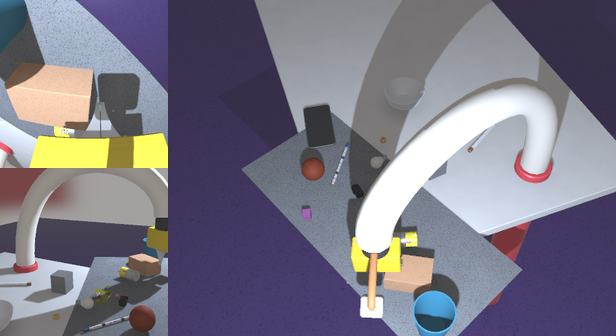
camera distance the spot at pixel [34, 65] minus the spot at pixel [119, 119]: -2.2 inches.
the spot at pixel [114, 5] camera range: 29.5 inches.
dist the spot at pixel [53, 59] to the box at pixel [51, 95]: 2.0 inches.
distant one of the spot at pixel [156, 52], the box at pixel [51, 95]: The spot at pixel [156, 52].
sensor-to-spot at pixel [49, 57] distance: 6.4 inches.
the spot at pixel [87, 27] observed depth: 5.2 inches.
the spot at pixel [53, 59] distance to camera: 6.4 inches.
